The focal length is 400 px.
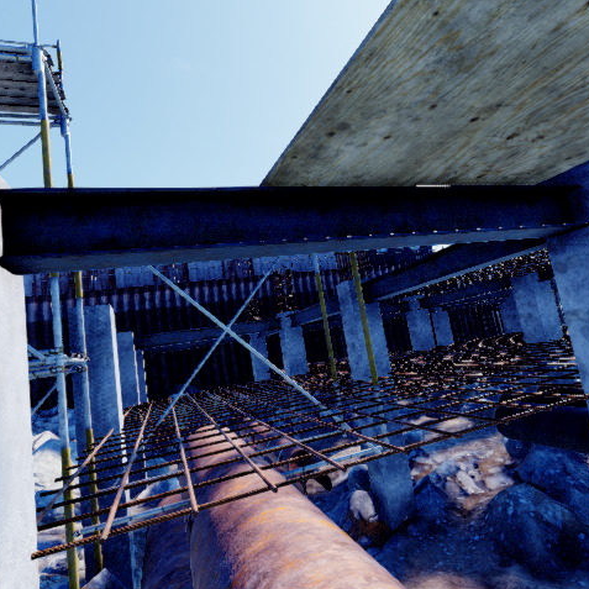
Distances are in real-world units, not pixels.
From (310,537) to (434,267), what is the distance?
431 centimetres

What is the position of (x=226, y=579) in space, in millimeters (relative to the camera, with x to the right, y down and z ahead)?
(-444, 1882, 2682)

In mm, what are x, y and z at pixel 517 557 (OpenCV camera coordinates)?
(3274, 3832, 5754)

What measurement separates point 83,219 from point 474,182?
272 cm

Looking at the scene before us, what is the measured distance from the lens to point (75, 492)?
10594 mm

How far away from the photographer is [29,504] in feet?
7.15

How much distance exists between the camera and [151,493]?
10.5 meters

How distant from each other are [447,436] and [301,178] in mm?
2200

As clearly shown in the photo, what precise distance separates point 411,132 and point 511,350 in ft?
28.3

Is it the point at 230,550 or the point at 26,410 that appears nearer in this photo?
the point at 26,410

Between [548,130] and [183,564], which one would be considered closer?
[548,130]

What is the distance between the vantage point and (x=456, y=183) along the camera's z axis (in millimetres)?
2947

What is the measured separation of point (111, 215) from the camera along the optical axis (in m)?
2.34

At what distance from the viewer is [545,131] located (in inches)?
90.2

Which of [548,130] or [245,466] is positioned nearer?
[548,130]

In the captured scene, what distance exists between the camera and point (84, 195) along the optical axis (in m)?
2.22

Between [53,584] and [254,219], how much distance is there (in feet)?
20.2

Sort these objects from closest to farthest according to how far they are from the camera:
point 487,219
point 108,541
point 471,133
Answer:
1. point 471,133
2. point 487,219
3. point 108,541

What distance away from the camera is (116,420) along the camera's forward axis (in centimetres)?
638

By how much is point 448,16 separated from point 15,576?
2973 mm

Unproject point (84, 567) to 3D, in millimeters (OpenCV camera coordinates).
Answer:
(-3251, 4229, 6380)

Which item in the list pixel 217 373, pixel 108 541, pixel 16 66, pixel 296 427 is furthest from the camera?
pixel 217 373

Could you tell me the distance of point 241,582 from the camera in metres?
2.52
